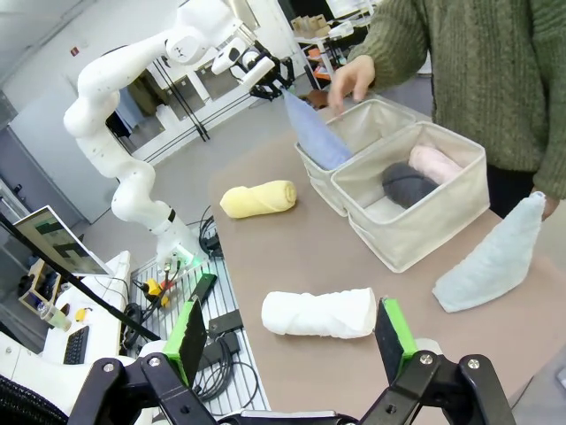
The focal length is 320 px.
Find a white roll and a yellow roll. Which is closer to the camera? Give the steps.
White roll: at (345, 314), depth ≈ 51.6 cm
Yellow roll: at (274, 197), depth ≈ 87.0 cm
Comparison: 51.6 < 87.0
Closer: white roll
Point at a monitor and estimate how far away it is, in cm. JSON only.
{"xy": [42, 226], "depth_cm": 93.5}
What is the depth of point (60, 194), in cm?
385.5
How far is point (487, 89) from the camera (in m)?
0.523
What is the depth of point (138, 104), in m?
3.730
